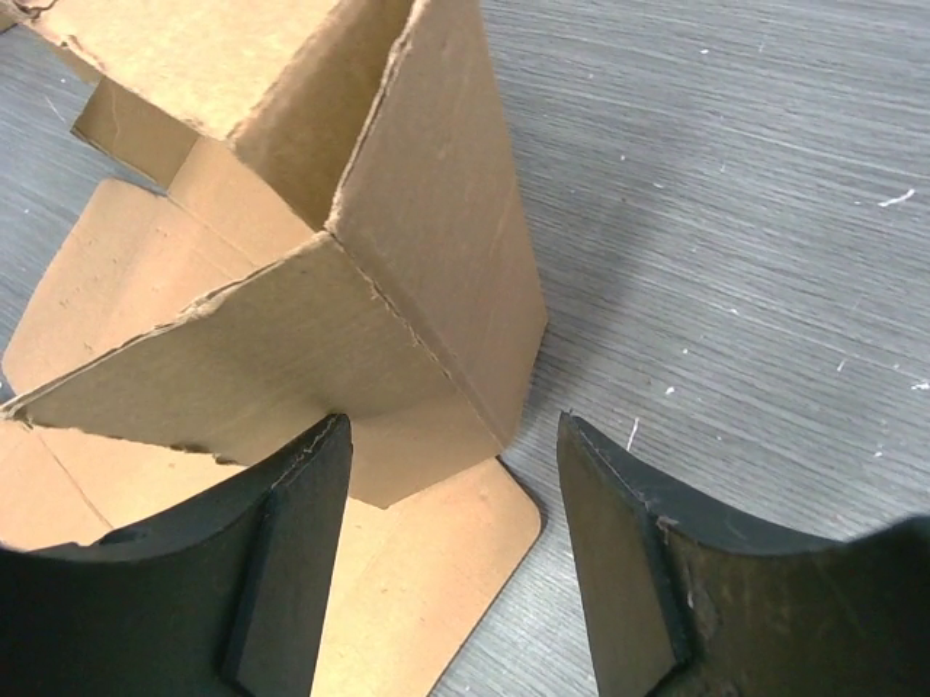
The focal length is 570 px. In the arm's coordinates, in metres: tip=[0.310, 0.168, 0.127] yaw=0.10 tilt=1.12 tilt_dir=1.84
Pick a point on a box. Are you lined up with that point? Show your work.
Box: pixel (324, 257)
Going straight down, the gripper lands at: (538, 446)
Offset right in the picture: about 0.003 m
Offset up in the picture: about 0.020 m
Picture right, in the arm's axes = (cos(yaw), sin(yaw)) = (cos(0.10), sin(0.10)) = (0.995, 0.100)
Picture up, in the arm's axes = (-sin(yaw), cos(yaw)) = (-0.100, 0.995)
Move = offset right * picture right + offset up * picture up = 0.003 * (0.995, 0.100) + 0.020 * (-0.100, 0.995) = (0.001, 0.020) m
Goal = tip + move = (0.310, 0.168) + (0.001, 0.020) = (0.311, 0.188) m
Distance to move = sqrt(0.001^2 + 0.020^2) = 0.02002 m
Lined up (within 0.02 m)? 0.02002 >= 0.02, so no
